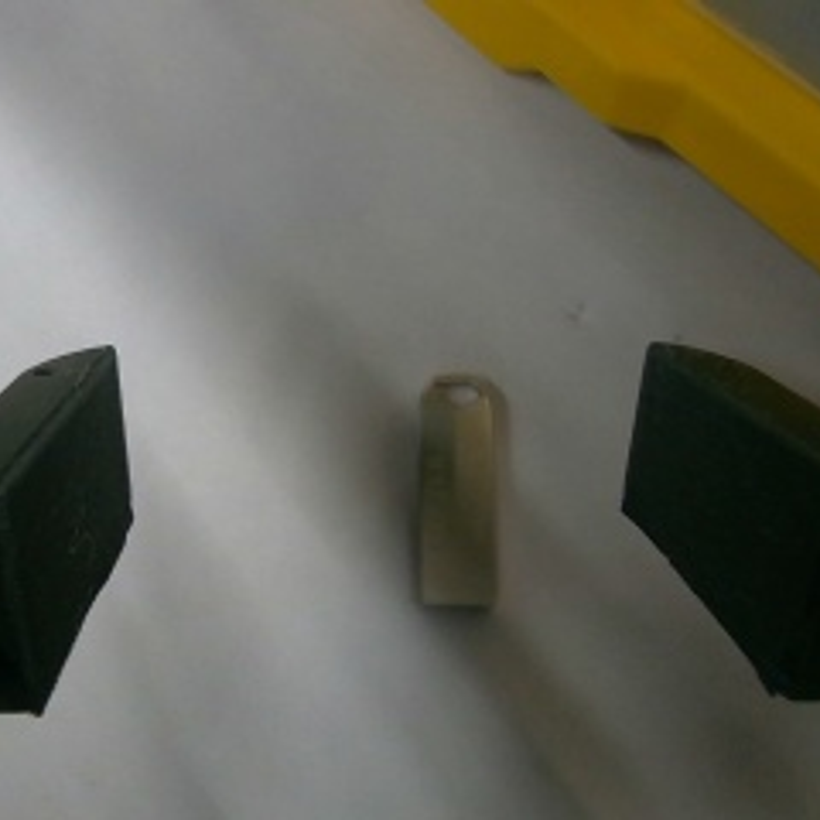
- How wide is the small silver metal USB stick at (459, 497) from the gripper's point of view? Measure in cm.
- 1.3 cm
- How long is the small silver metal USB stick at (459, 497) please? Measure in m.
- 0.039 m
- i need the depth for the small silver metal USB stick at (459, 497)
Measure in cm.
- 12.5 cm
